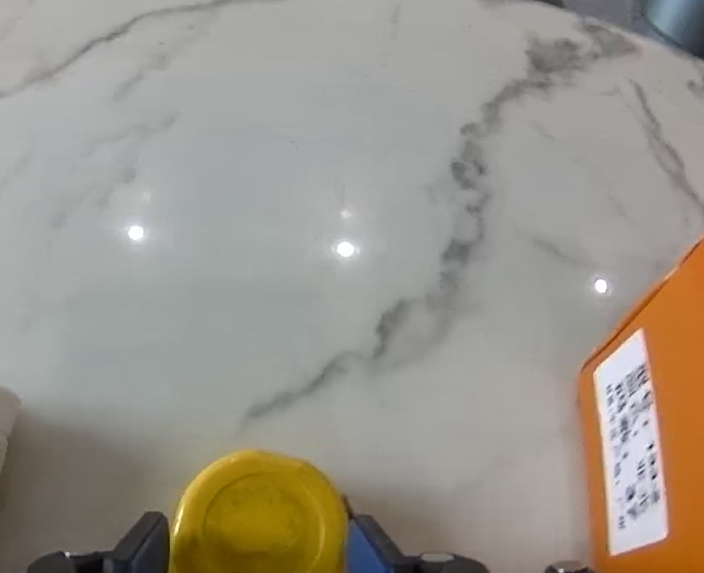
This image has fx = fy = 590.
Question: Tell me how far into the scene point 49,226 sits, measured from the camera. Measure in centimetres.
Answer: 23.1

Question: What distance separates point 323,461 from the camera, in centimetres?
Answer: 19.4

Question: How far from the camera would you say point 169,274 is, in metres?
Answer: 0.226

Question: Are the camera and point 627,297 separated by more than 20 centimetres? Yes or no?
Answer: Yes

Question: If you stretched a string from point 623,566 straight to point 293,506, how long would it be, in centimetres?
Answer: 11.4

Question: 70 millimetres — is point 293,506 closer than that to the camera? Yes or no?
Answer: No

